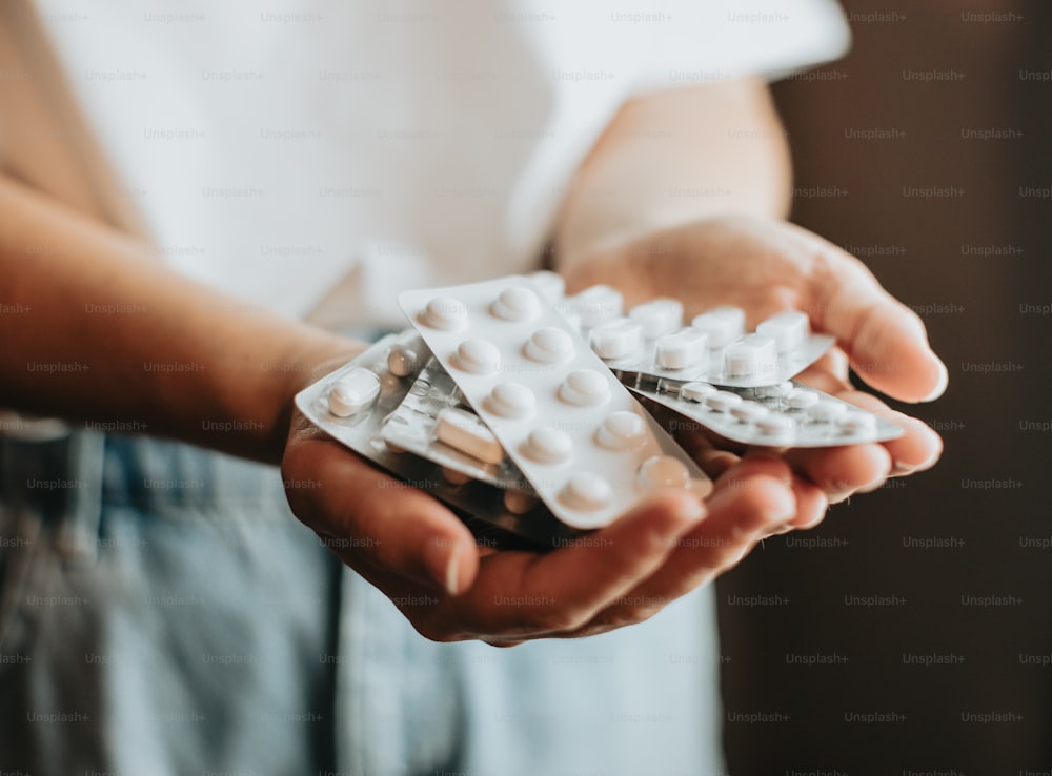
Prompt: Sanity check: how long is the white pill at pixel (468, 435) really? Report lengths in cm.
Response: I'd say 2 centimeters.

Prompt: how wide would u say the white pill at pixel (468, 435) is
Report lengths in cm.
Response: 1 centimeter

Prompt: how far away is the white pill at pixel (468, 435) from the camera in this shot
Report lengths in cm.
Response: Estimated at 29 centimeters.

